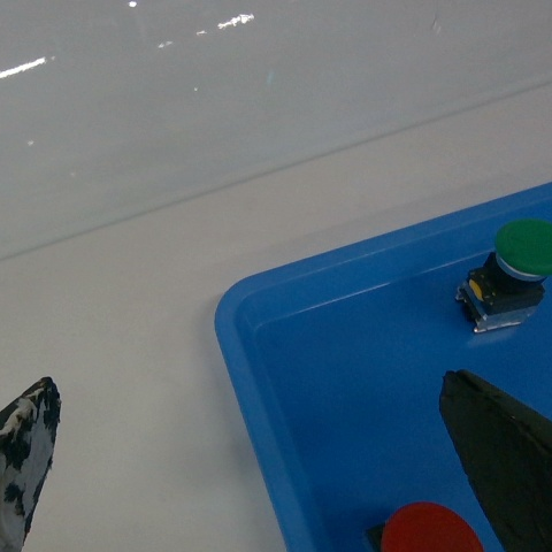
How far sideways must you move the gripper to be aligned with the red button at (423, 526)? Probably 77 mm right.
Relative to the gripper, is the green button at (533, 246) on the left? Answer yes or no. No.
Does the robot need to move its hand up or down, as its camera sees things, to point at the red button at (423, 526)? Should be down.
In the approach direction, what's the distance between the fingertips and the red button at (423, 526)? Approx. 36 mm.
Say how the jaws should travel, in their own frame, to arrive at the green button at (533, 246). It's 167 mm right, 37 mm down and 152 mm forward in the gripper's frame.
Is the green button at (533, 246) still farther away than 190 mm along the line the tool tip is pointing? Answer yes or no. No.
